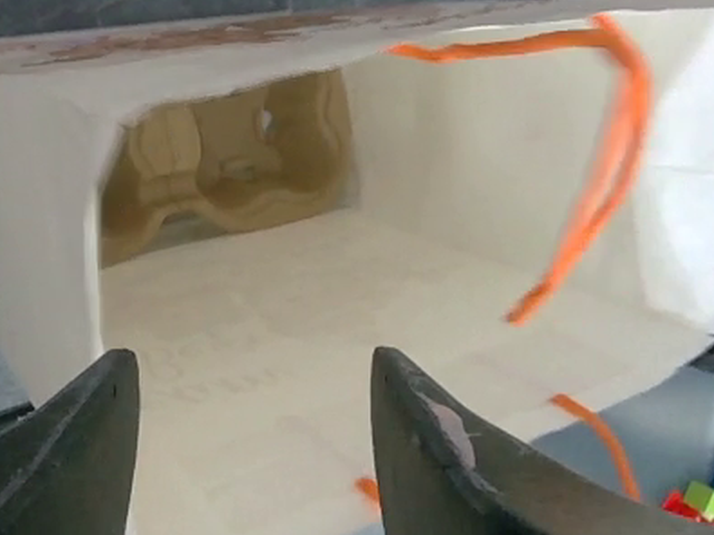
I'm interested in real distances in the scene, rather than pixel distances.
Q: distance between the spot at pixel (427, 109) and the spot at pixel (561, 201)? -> 90 millimetres
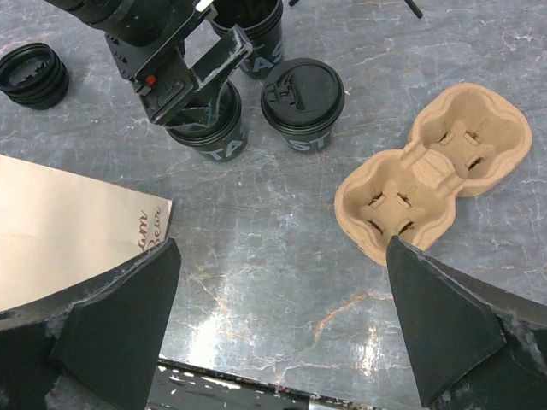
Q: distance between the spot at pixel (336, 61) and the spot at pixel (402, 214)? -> 242 millimetres
